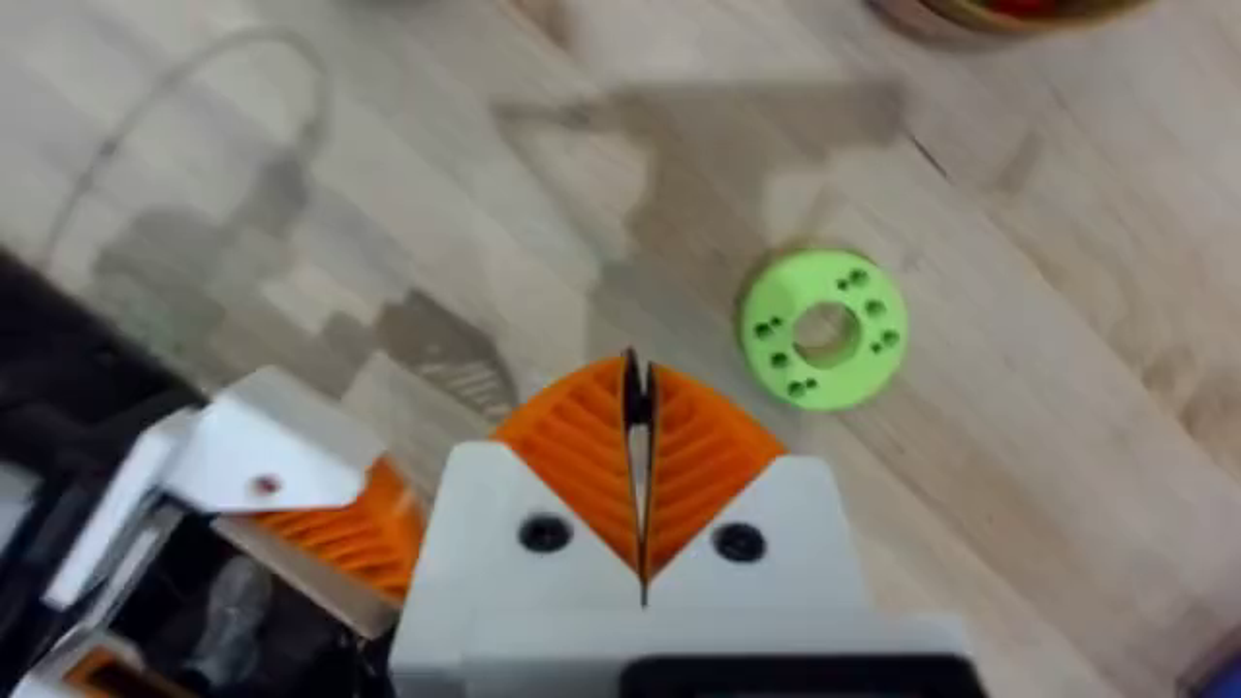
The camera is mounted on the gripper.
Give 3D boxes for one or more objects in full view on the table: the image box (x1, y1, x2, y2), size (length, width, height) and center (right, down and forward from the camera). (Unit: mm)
lime green ring: [737, 250, 909, 411], [92, 86, 22], [111, -13, 396] mm

